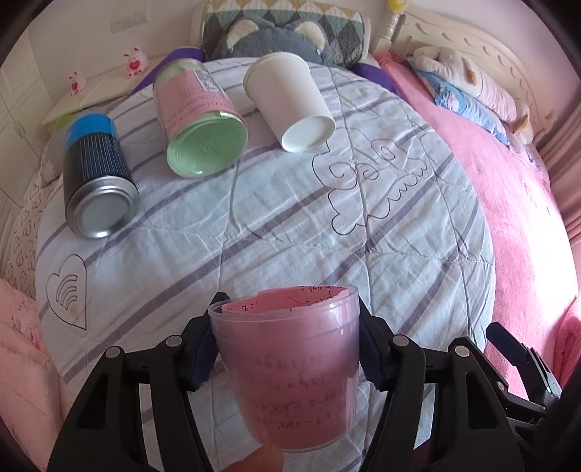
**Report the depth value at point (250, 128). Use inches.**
8.1

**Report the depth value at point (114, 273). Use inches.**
5.2

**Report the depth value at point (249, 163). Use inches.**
7.3

